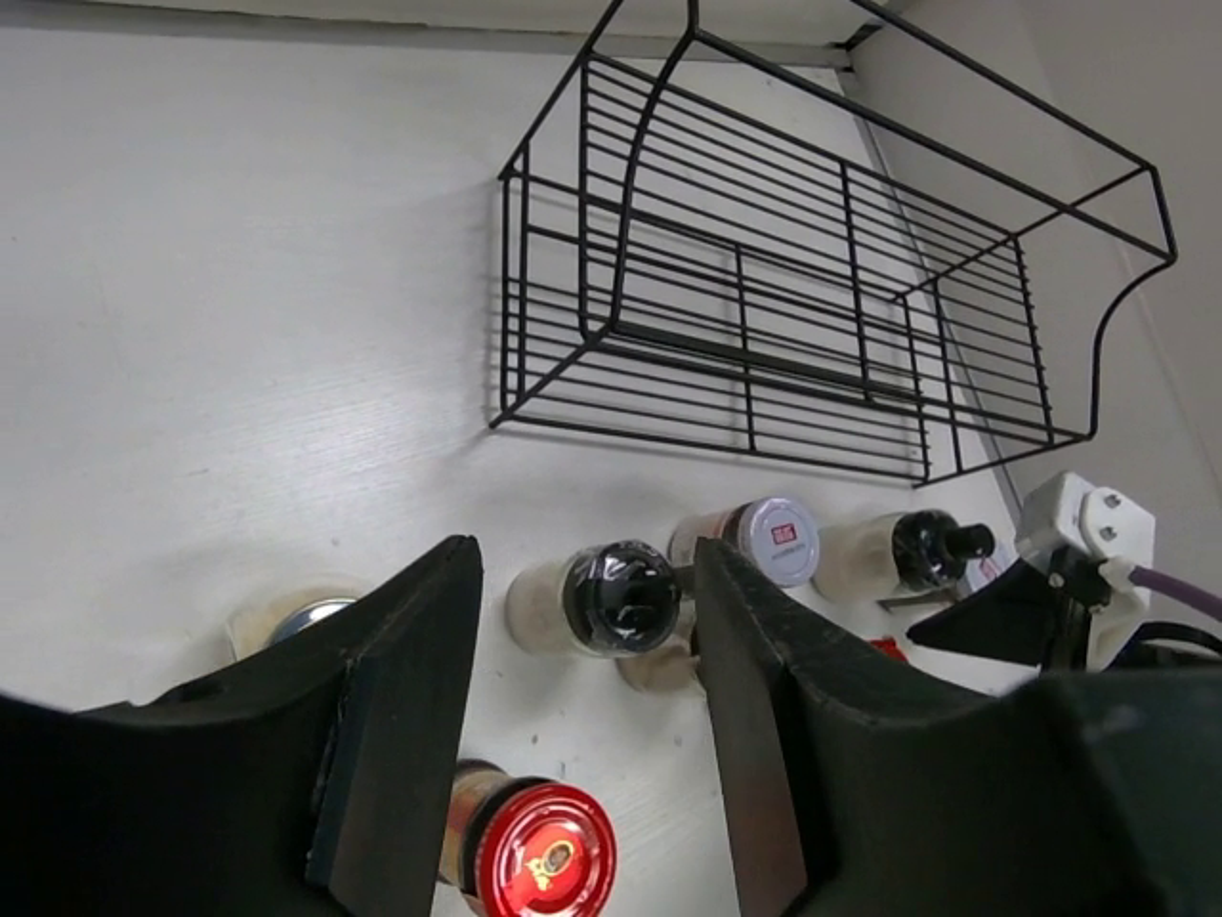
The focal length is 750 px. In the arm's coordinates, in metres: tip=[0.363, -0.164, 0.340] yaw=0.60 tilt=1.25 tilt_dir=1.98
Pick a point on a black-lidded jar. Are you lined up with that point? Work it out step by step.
Black-lidded jar: pixel (604, 602)
Spot straight below the gripper: (327, 655)
Gap right in the image ≈ 0.119 m
Gap up in the image ≈ 0.024 m
Image right, in the arm's axes = (cos(yaw), sin(yaw)) = (cos(0.60), sin(0.60)) = (0.825, 0.565)
Image up, in the arm's axes = (-sin(yaw), cos(yaw)) = (-0.565, 0.825)
Move = gap right * image right + gap up * image up = 0.119 * (0.825, 0.565) + 0.024 * (-0.565, 0.825) = (0.085, 0.087) m
Goal = tip + move = (0.363, -0.164) + (0.085, 0.087) = (0.448, -0.077) m
Distance to move = sqrt(0.085^2 + 0.087^2) = 0.122 m
Lined up (within 0.02 m)? 0.122 >= 0.02, so no
